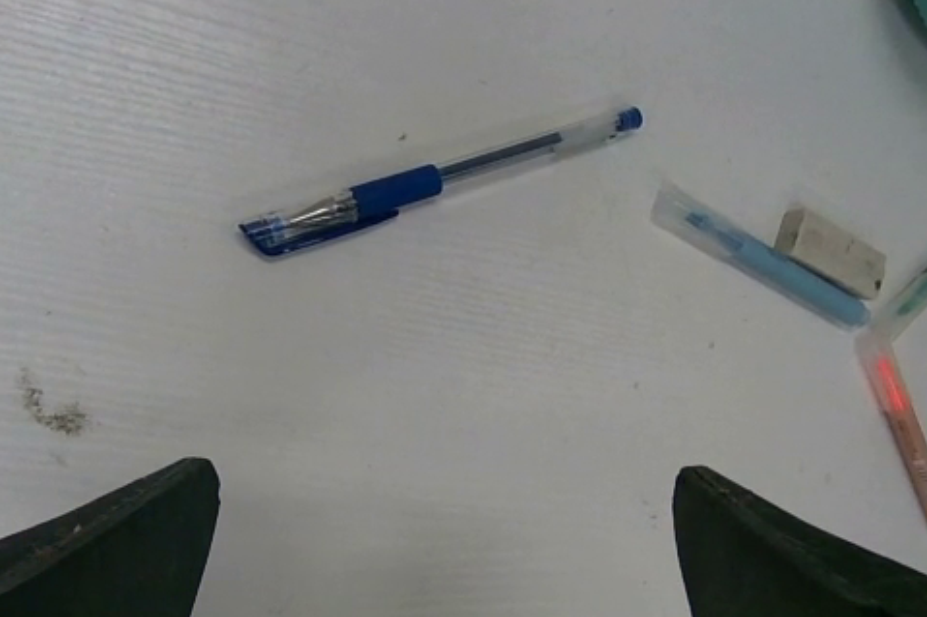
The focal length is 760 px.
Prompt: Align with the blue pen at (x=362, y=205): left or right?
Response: left

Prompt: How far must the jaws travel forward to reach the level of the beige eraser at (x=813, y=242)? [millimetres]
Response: 161

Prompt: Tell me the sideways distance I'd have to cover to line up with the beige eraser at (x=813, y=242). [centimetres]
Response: 14.6 right

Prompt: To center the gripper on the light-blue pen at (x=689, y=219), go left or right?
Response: right

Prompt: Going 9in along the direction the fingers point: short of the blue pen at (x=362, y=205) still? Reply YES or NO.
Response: NO

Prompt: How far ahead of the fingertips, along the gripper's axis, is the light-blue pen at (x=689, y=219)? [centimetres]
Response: 15.5

